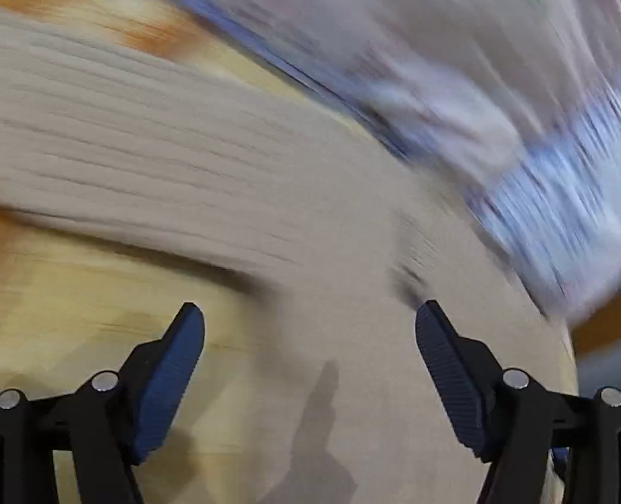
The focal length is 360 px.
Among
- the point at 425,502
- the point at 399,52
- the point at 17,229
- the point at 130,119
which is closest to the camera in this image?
the point at 17,229

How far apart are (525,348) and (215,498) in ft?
1.39

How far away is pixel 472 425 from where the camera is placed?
0.07 metres

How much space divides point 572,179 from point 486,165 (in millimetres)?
155

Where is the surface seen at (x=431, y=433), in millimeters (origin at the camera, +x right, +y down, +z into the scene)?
(82, 127, 219)

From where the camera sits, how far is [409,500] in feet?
0.59

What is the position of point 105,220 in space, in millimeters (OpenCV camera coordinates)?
(-89, -12, 139)

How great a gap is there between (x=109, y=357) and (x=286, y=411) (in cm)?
8.6

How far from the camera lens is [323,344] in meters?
0.20

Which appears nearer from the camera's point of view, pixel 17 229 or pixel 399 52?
pixel 17 229

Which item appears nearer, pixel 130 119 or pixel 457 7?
pixel 130 119

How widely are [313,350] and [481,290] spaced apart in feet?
0.82

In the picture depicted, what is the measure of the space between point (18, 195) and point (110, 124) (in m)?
0.06

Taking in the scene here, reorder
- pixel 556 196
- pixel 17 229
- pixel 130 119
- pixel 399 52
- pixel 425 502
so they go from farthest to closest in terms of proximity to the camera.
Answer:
pixel 556 196, pixel 399 52, pixel 425 502, pixel 130 119, pixel 17 229

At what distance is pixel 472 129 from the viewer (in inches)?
11.79

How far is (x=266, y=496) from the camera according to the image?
0.446 feet

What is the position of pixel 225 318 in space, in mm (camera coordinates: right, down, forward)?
(-39, 31, 162)

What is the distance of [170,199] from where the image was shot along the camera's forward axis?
16.6cm

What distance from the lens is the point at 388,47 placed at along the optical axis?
0.764ft

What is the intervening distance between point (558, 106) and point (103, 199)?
410mm

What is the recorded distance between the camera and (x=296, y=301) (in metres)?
0.20

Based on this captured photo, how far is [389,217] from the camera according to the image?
288 millimetres

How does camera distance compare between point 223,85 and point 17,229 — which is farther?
point 223,85
